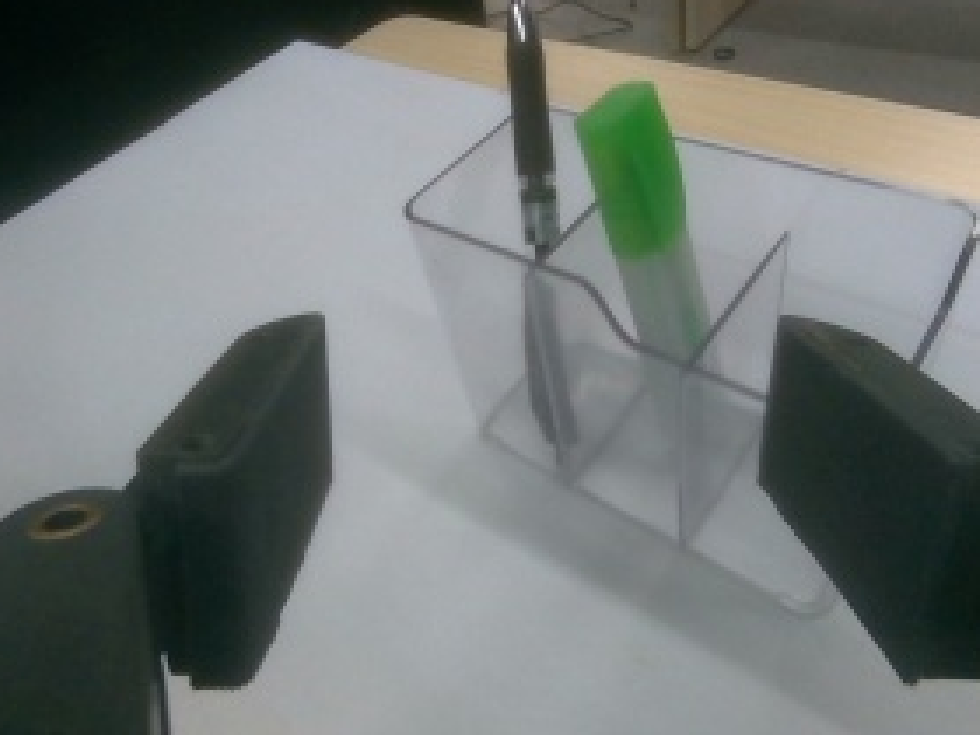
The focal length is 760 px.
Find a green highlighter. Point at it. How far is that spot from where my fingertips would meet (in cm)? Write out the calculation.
Where the fingertips would meet: pixel (538, 359), depth ≈ 11.2 cm
Green highlighter: pixel (624, 138), depth ≈ 18.6 cm
Ahead = object depth - fingertip depth = 18.6 - 11.2 = 7.4 cm
Right of the fingertips ≈ 2.7 cm
Down from the fingertips ≈ -5.0 cm
Total distance = sqrt(ahead^2 + right^2 + down^2) = sqrt(7.4^2 + 2.7^2 + (-5.0)^2) = 9.3 cm
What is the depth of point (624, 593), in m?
0.23
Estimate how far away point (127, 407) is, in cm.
32.2
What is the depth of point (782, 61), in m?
1.71
